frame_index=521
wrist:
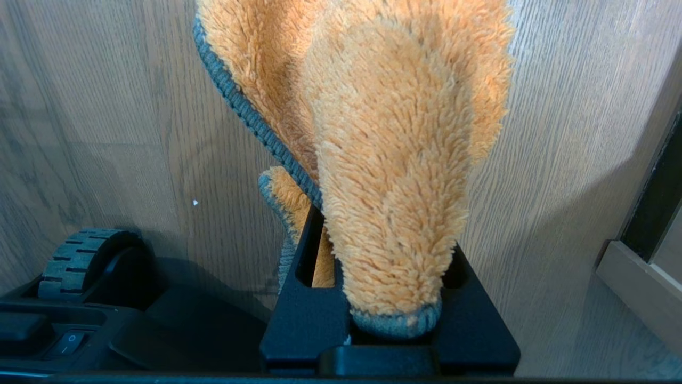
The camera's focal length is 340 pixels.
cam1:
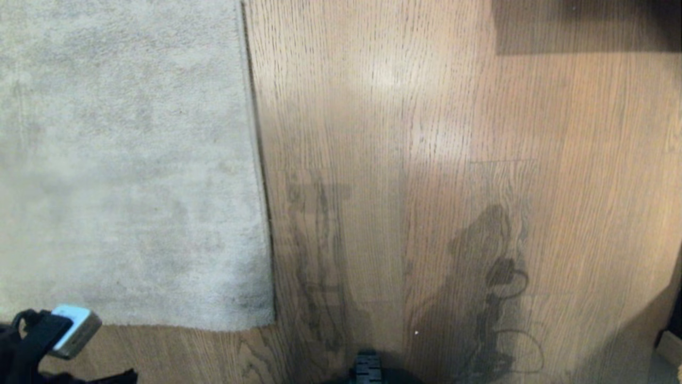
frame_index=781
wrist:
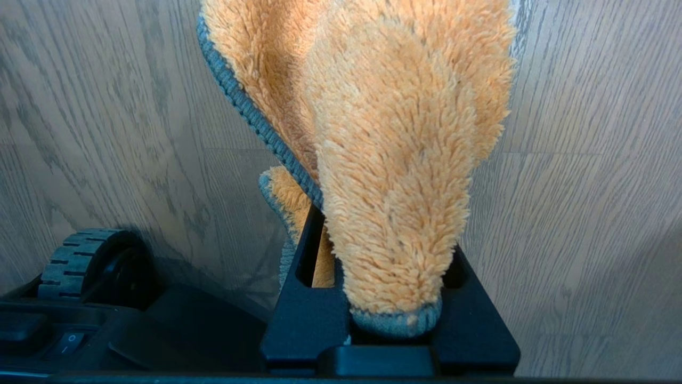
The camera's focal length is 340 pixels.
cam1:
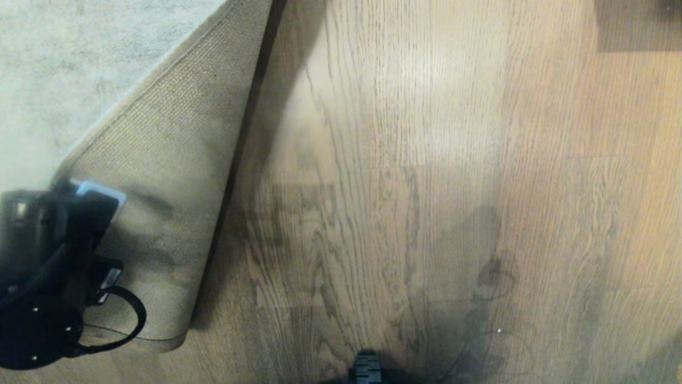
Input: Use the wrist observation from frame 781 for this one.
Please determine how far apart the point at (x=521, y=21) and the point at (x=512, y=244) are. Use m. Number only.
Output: 0.285
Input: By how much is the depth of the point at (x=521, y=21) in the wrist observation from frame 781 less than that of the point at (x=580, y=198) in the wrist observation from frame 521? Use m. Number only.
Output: 0.098
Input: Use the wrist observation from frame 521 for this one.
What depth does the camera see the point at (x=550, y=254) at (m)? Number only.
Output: 0.489
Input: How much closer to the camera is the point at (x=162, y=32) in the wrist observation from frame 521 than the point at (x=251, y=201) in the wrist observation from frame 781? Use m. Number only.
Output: 0.084
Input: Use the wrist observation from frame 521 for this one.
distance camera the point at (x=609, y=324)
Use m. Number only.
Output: 0.543
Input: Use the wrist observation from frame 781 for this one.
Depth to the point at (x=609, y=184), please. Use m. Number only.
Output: 0.437
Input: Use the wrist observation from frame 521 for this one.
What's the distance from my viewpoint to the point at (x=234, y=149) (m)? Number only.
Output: 0.439
